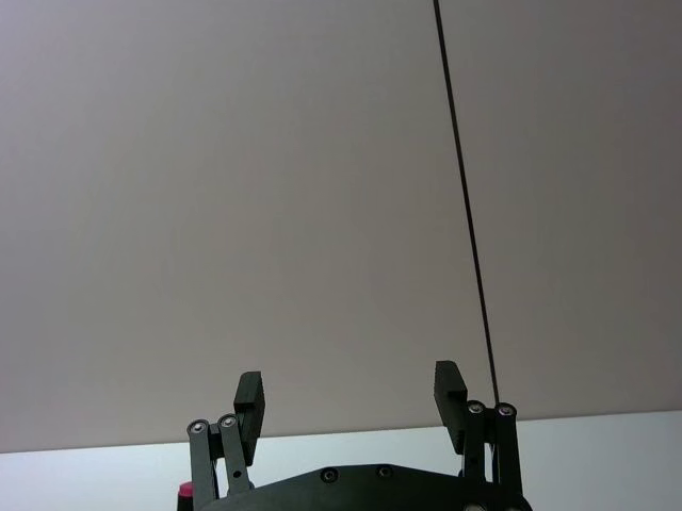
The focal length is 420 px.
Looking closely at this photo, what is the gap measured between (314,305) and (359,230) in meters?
0.10

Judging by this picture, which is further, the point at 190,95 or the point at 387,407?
the point at 387,407

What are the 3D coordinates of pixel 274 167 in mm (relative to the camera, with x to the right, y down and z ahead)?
(-62, -84, 400)

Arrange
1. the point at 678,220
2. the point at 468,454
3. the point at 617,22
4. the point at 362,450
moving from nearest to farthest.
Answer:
the point at 468,454
the point at 617,22
the point at 678,220
the point at 362,450

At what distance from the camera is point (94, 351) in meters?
0.53

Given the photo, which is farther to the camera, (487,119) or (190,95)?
(190,95)

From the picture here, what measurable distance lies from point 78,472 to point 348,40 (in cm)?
60.8

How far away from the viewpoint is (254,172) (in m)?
0.41

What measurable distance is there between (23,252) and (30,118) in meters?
0.16

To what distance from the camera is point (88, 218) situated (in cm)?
45.9

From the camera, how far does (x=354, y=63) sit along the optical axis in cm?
35.4

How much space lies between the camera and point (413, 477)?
0.12 m

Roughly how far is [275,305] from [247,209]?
0.11m

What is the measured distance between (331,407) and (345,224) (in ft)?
0.74

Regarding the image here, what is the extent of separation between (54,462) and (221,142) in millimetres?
509

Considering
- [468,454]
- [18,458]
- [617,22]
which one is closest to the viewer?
[468,454]

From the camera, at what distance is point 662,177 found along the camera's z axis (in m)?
0.34

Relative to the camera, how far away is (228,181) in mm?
414

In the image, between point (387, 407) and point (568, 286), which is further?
point (387, 407)

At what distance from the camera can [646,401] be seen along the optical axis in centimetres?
41.6

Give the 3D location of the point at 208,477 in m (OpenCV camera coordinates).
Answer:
(-0.043, 0.072, 0.136)

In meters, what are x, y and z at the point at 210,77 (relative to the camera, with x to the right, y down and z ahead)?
(-0.117, -0.163, 0.380)

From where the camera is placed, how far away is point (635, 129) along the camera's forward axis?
330 millimetres
